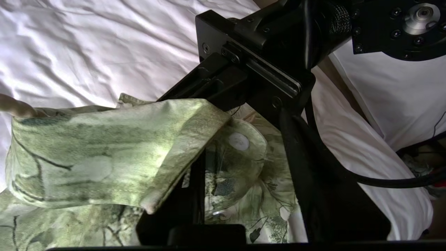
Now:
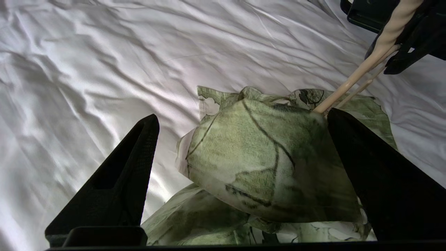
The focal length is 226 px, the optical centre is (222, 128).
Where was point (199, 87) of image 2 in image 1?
[122, 94]
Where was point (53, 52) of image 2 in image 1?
out of view
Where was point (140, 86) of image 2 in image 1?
[68, 88]
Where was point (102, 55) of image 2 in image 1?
[38, 56]
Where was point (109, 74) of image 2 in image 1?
[41, 74]
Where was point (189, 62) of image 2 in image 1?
[120, 68]
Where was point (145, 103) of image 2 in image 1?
[69, 103]
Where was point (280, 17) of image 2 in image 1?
hidden
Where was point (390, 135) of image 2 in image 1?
hidden
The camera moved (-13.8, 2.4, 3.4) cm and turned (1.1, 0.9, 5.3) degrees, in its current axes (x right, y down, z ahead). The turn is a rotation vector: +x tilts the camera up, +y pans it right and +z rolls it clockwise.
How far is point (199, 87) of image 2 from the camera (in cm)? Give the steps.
In image 1: (122, 94)
Lens distortion: small
With the camera's turn undone = (122, 94) rotated by (-1.1, -0.9, -5.3) degrees = (115, 108)
Shift in x = 115 - 199 = -84 px
Pixels from centre = 115 - 222 = -107 px
Depth = (focal length * move right - pixels from centre * move ahead) / shift = (226 * (-13.8) - (-107) * 3.4) / (-84) = (-3118.8 - (-363.8)) / (-84) = -2755 / (-84) = 32.8 cm
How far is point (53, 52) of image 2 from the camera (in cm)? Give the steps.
In image 1: out of view, so can't triangulate
Depth: about 30.7 cm
